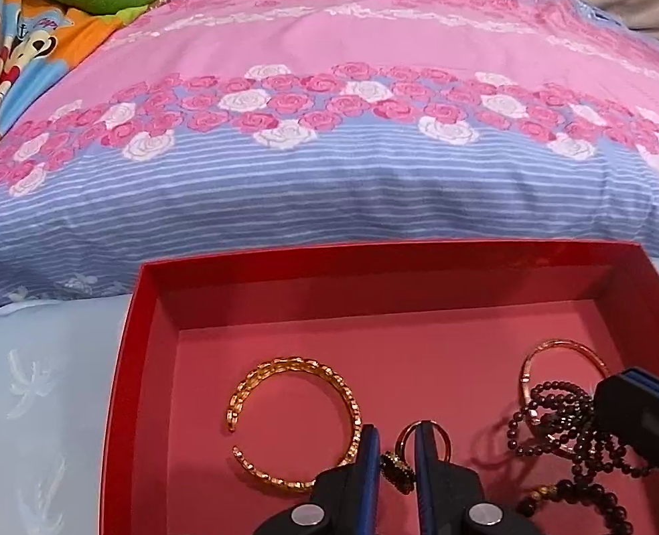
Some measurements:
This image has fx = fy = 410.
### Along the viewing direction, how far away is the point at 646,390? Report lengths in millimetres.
I'd say 88 mm.

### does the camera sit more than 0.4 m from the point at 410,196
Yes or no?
No.

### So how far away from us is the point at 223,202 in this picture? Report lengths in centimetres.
It's 22.9 cm away.

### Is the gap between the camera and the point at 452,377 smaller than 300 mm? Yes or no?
Yes.

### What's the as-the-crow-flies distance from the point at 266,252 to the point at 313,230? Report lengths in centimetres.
My estimate is 8.0 cm.

